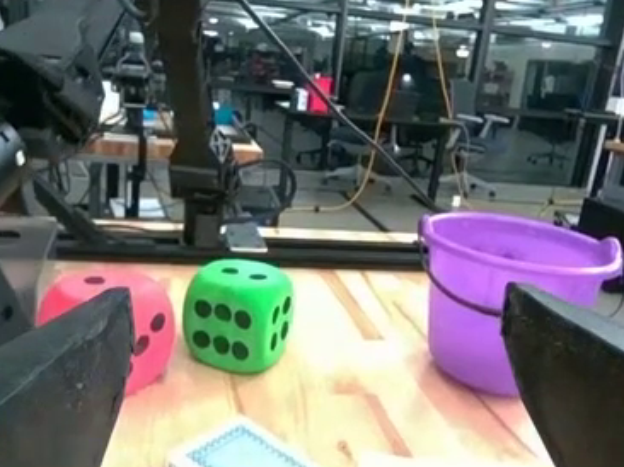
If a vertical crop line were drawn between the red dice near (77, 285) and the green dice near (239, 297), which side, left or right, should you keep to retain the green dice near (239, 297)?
right
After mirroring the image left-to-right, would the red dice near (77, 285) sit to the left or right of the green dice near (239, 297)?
right
